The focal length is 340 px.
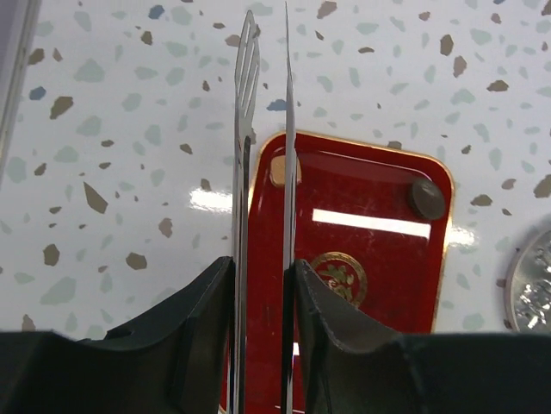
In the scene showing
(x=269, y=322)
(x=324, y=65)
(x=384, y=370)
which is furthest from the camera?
(x=324, y=65)

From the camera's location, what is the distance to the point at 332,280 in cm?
28.9

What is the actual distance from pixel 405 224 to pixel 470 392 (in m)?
0.28

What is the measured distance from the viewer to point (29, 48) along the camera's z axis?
1.012ft

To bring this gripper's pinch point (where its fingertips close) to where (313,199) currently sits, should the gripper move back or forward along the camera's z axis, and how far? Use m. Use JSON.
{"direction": "forward", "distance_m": 0.146}

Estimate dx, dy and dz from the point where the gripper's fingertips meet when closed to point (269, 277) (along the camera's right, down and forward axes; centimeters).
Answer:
(-0.2, 3.3, 14.1)

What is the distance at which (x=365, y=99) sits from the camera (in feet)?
1.00

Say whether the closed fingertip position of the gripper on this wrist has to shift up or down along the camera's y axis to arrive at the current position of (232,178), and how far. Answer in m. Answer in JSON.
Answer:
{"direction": "up", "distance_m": 0.051}

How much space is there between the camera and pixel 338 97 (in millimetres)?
304

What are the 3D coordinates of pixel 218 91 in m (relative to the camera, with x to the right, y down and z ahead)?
(-0.057, -0.107, 0.304)

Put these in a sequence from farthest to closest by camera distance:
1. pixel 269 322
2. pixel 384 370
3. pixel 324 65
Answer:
pixel 324 65
pixel 269 322
pixel 384 370

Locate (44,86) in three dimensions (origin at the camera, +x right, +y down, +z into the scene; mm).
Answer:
(-217, -113, 304)

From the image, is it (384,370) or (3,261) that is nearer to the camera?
(384,370)

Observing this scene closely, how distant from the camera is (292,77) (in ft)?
1.00

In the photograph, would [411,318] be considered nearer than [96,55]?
Yes

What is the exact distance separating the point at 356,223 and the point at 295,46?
6.76 inches

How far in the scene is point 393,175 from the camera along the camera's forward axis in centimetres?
29.5

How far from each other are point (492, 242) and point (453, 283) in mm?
51

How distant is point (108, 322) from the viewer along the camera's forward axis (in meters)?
0.29

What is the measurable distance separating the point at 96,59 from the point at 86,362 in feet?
1.12

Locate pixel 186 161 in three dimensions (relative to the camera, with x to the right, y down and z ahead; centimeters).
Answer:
(-8.4, -4.3, 29.9)

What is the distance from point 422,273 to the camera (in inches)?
11.39

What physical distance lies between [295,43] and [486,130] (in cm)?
19.2

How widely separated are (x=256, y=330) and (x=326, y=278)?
0.07 metres

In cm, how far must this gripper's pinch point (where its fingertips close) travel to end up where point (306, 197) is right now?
15.3

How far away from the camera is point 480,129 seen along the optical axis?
0.30 meters
